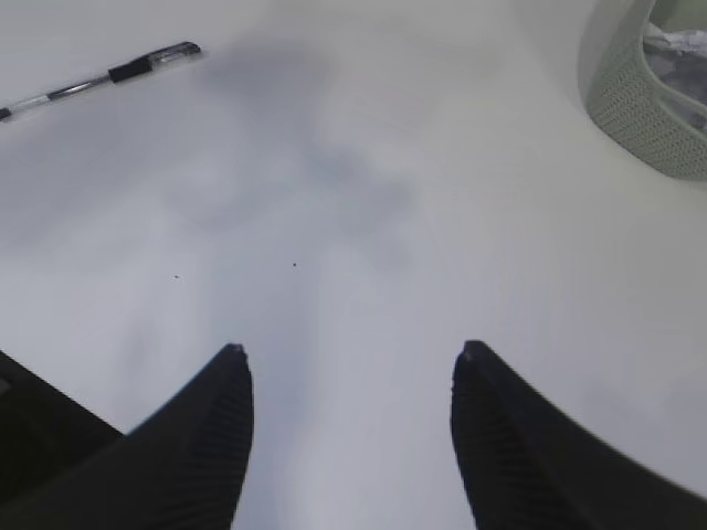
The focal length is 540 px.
**Question:** What would it take, sideways and vertically, for the arm to point at the perforated green basket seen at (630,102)? In cm, please. Roughly is fine. Write numbers in words.
**Answer:** Right by twenty-one centimetres, up by zero centimetres.

**Question:** Along the gripper's pointing direction, how far is the fingertip plane from the perforated green basket? In cm, please. Roughly is fine. Write numbers in words.
**Answer:** Thirty centimetres.

